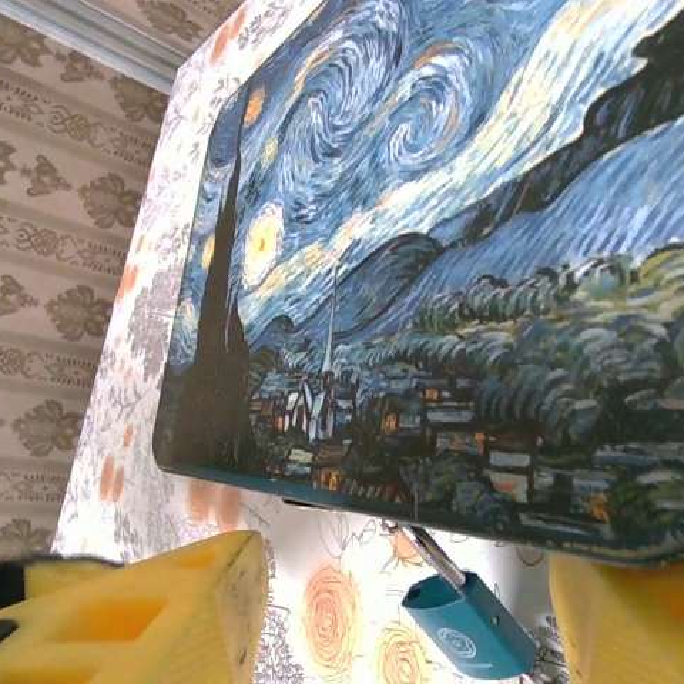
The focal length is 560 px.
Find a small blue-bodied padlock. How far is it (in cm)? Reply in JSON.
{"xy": [462, 616], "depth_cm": 12.6}
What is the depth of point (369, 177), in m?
0.110
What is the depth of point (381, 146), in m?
0.109
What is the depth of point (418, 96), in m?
0.103
